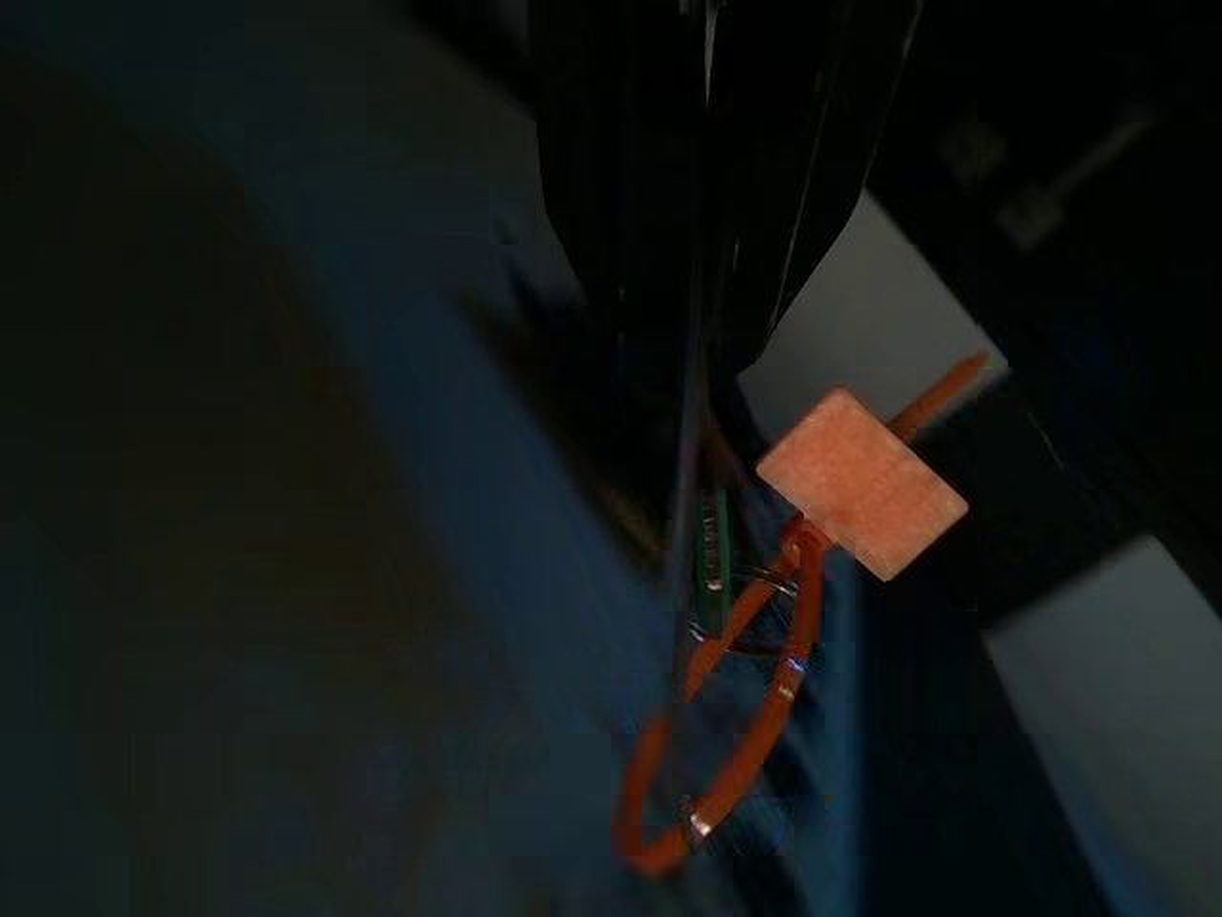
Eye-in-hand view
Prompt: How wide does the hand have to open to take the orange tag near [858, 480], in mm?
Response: 30mm

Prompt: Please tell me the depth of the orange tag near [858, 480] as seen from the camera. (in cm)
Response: 19.2cm

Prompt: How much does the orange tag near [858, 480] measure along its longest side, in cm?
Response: 4.5cm

